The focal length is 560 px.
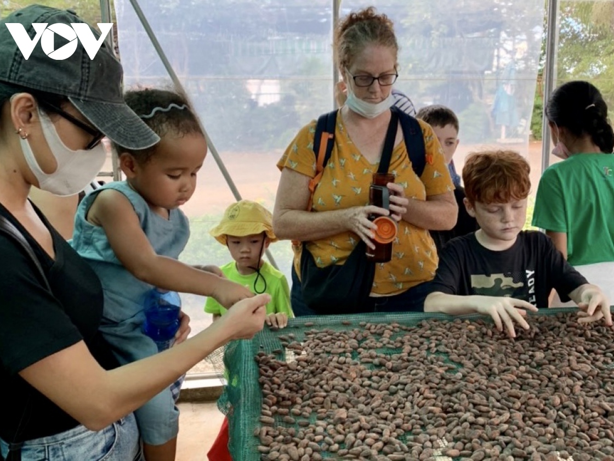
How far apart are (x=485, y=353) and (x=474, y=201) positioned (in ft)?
2.07

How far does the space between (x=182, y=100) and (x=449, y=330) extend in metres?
1.05

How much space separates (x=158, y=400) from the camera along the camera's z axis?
150 centimetres

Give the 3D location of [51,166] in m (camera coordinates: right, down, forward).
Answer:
(-0.47, -0.12, 1.03)

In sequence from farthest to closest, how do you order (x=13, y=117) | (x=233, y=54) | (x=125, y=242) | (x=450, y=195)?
1. (x=233, y=54)
2. (x=450, y=195)
3. (x=125, y=242)
4. (x=13, y=117)

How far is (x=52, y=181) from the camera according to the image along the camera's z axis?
1.07 m

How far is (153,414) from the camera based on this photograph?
4.88ft

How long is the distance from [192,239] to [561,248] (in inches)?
84.9

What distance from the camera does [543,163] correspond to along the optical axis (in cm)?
364

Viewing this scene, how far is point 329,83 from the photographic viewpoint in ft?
11.0

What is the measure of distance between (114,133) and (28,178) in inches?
6.9

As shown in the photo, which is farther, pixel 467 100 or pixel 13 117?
pixel 467 100

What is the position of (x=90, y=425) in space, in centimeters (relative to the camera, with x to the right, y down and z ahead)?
(-39, 35, 101)

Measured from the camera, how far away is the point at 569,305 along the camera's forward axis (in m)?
2.36

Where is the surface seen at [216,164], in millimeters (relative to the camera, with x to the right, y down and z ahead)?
(-556, -405, 3422)

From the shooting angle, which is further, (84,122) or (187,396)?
(187,396)

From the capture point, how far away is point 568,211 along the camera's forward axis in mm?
2334

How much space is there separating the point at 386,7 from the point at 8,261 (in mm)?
2904

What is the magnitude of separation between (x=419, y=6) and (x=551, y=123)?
126cm

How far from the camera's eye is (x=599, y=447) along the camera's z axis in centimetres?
116

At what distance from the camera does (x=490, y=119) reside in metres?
3.59

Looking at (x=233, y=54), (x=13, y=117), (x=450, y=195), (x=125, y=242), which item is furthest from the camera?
(x=233, y=54)
